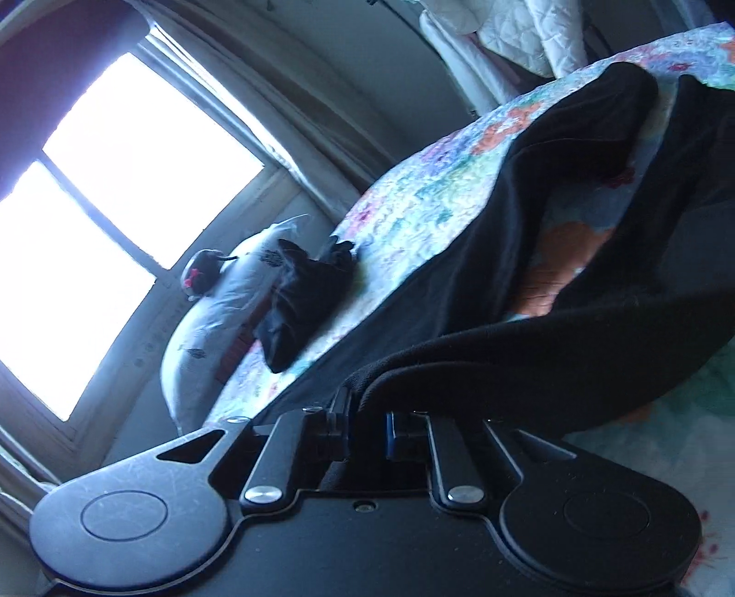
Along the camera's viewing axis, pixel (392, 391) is 121 millimetres out.
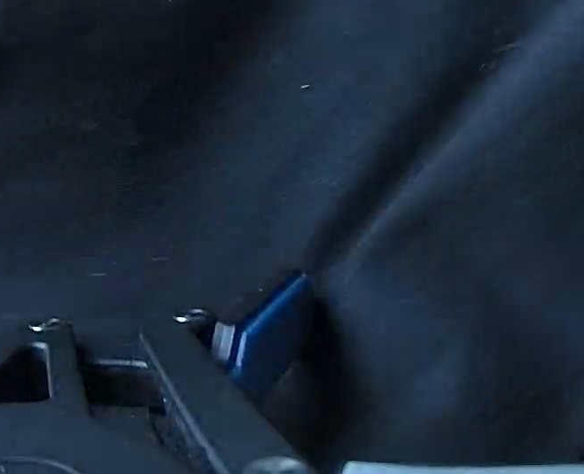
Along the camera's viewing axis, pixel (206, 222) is 175 millimetres out.
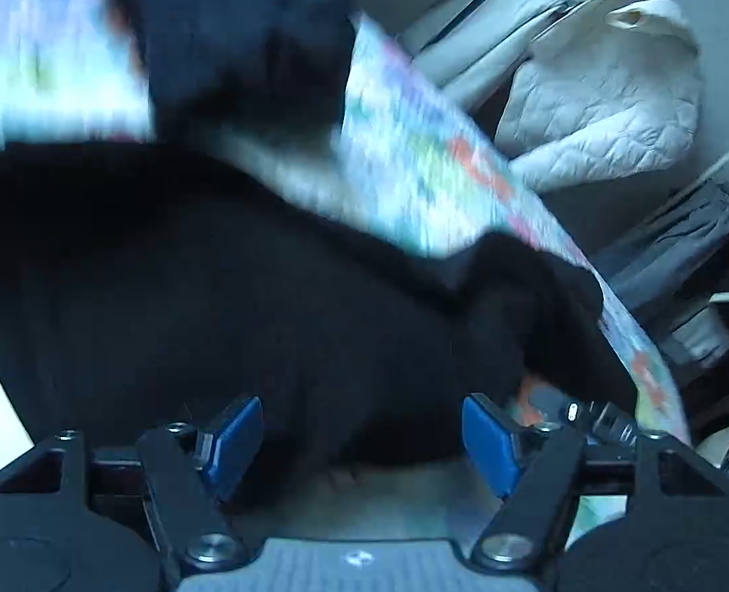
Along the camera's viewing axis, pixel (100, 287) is 240 millimetres out.
